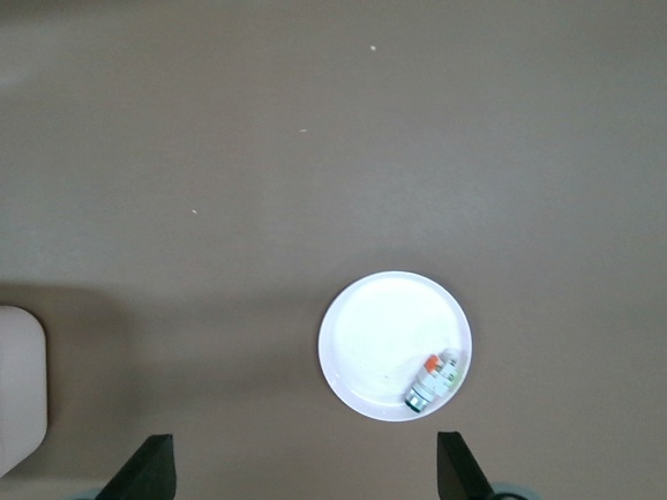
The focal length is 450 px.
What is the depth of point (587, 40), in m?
0.523
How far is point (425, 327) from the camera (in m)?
0.551
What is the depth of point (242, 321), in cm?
56.3
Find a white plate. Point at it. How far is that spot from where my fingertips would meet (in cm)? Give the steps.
Where the fingertips would meet: pixel (305, 441), depth ≈ 16.4 cm
White plate: pixel (395, 318), depth ≈ 55.2 cm
Ahead = object depth − fingertip depth = 55.2 − 16.4 = 38.8 cm
Right of the fingertips ≈ 8.5 cm
Down from the fingertips ≈ -1.1 cm
Total distance = √(ahead² + right² + down²) = √(38.8² + 8.5² + (-1.1)²) = 39.7 cm
